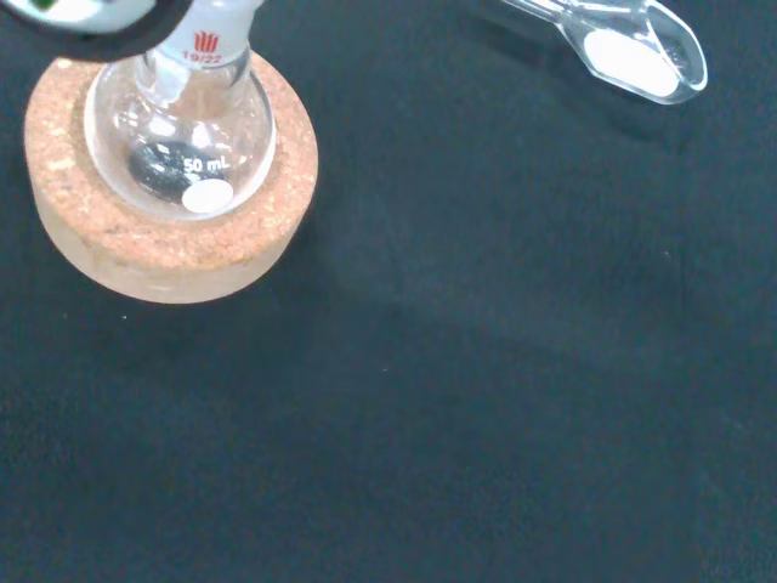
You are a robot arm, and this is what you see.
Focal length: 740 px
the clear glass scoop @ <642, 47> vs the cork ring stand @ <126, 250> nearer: the cork ring stand
